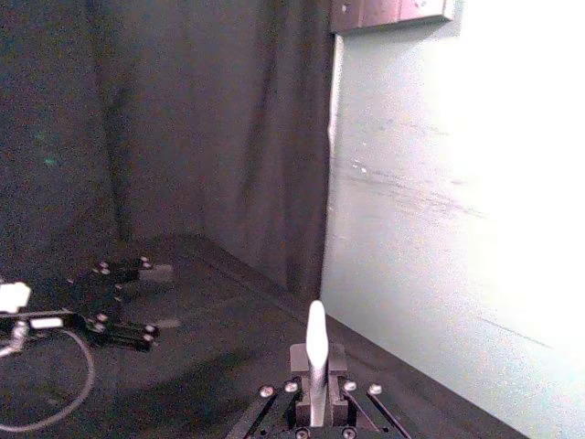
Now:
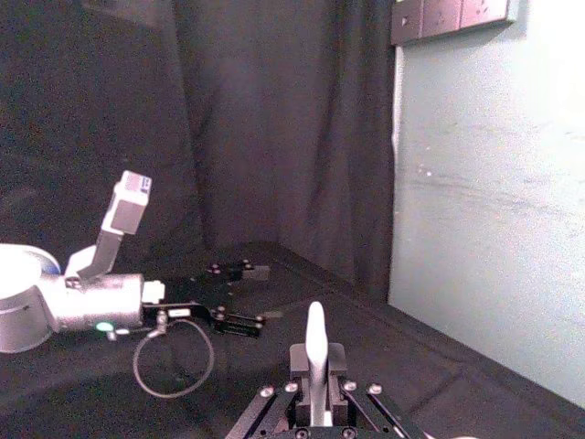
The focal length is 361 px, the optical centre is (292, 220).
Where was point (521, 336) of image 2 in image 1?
[444, 336]
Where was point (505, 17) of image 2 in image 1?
[442, 14]
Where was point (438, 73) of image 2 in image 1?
[376, 66]
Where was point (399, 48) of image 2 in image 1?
[339, 36]
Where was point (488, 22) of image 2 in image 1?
[426, 17]
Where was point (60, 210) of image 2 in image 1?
out of view
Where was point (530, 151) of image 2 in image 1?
[460, 152]
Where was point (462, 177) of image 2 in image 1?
[396, 176]
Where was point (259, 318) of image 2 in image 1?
[149, 329]
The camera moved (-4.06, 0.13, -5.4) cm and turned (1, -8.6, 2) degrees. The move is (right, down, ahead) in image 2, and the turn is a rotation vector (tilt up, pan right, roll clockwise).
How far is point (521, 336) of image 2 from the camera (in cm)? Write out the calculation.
Match in image 1: (444, 336)
Lens distortion: small
Without the rotation = (444, 336) rotated by (-1, 8.6, -2) degrees = (518, 346)
Parallax in y = 346 - 336 = 10 px
Pixels from centre = 346 - 220 = 126 px
Depth = (focal length * move down - pixels from centre * move ahead) / parallax = (361 * 0.13 - 126 * (-5.4)) / 10 = (46.93 - (-680.4)) / 10 = 727.33 / 10 = 72.7 cm
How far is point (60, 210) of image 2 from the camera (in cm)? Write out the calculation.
Match in image 1: out of view, so can't triangulate
Depth by eye: about 70.4 cm
